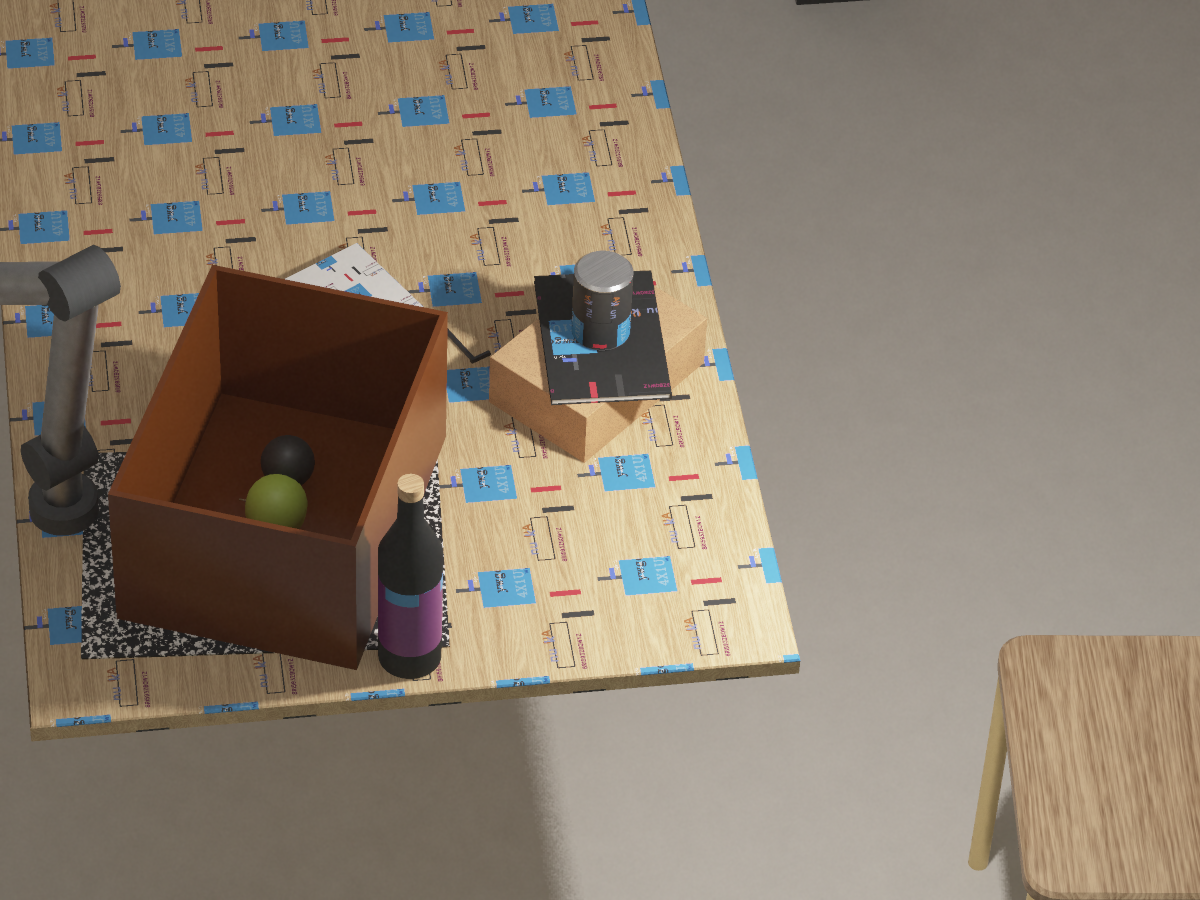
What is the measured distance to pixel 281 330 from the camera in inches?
203.94

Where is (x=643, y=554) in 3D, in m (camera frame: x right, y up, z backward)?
(0.053, -0.128, -5.135)

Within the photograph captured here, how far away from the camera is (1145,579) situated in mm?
6260

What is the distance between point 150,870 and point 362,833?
301mm

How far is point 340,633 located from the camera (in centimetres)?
494.5

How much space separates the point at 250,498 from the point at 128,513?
0.234m

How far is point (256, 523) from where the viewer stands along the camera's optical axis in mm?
4846

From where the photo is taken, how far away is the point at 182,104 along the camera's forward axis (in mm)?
5669

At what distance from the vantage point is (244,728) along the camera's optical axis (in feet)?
19.680

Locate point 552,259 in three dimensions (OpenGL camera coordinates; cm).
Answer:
(-6.2, 25.0, -548.7)

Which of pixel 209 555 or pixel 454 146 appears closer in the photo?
pixel 209 555

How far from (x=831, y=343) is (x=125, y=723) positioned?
195.2 centimetres

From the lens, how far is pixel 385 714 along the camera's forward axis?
6.026 meters

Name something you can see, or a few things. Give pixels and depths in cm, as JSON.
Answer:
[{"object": "book", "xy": [602, 368], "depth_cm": 522.3}, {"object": "bottle", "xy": [410, 588], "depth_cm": 486.2}]

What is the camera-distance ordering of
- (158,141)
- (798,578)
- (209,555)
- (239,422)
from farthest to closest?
(798,578)
(158,141)
(239,422)
(209,555)

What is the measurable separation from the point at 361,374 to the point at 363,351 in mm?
41

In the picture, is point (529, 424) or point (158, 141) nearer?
point (529, 424)

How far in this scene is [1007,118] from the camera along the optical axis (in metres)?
6.959
